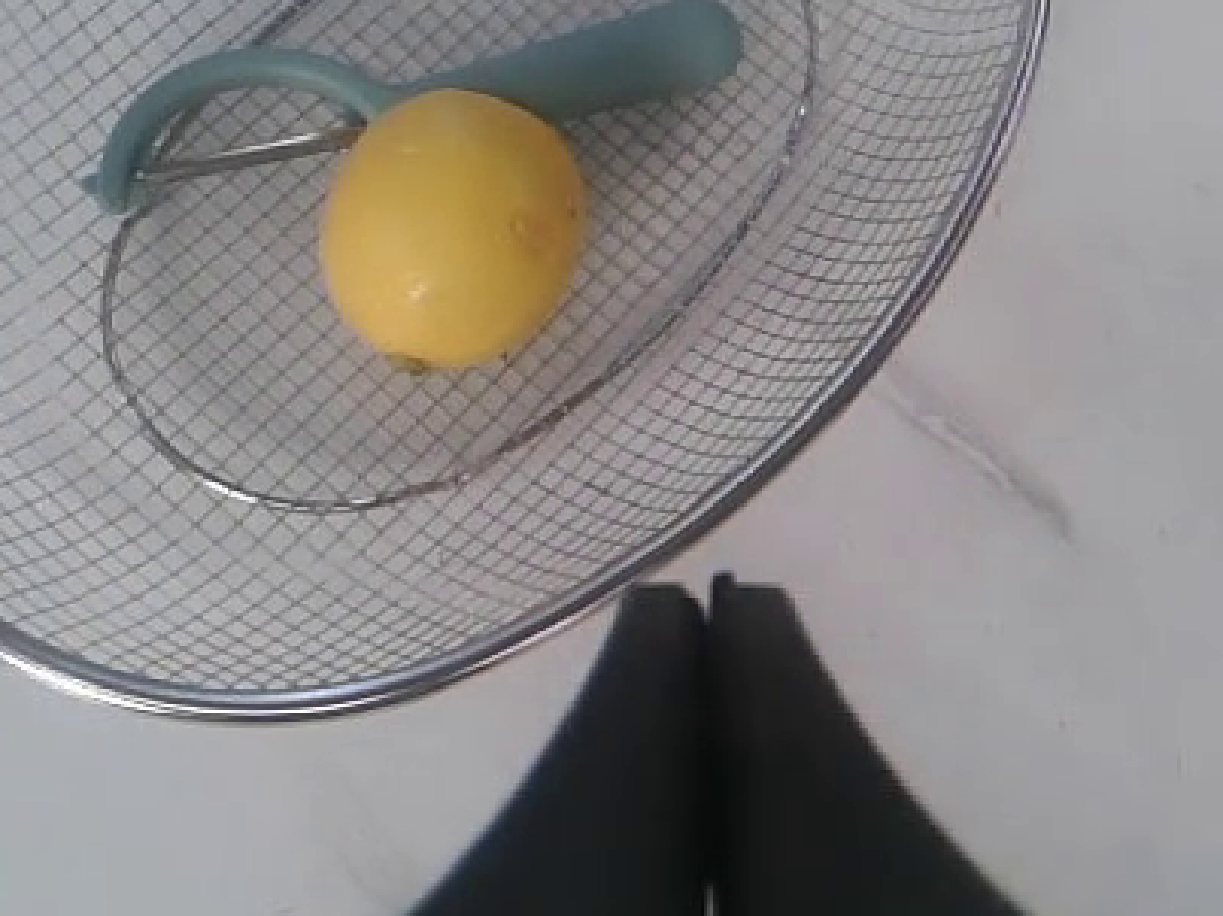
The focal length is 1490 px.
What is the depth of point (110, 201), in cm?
34.9
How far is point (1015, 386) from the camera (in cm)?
38.8
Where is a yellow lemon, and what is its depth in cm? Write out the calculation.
Pixel: (456, 210)
Opposite edges: (409, 358), (495, 102)
Apparent span = √((495 − 409)² + (358 − 102)²) = 270 px
Real span ≈ 5.9 cm
Distance = focal length × real span / apparent span = 1490 × 5.9 / 270 = 32.6 cm
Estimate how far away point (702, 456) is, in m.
0.359
